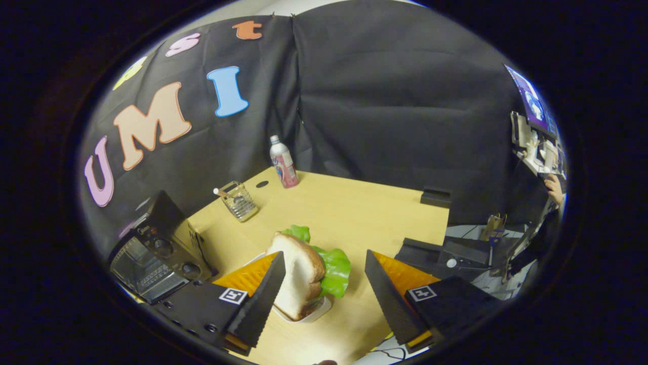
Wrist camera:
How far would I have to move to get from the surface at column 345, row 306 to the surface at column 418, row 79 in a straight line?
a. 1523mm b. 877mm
b
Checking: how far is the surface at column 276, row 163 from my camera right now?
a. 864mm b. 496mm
b
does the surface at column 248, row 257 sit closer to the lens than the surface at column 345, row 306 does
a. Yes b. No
b
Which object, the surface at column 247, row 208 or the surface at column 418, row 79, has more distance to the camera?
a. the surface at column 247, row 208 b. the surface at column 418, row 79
b
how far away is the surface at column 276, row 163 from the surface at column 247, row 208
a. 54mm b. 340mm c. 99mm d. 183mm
d
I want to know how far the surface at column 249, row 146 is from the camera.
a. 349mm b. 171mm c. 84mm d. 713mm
d
